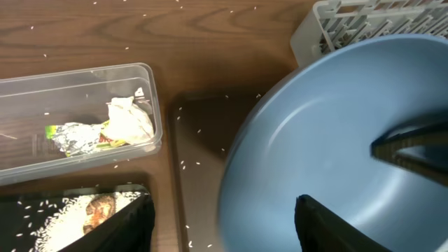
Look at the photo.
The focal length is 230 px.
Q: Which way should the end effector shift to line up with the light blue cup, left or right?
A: right
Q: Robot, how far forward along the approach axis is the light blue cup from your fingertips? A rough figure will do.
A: 0.09 metres
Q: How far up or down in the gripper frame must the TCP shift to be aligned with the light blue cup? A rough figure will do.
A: up: 0.03 metres
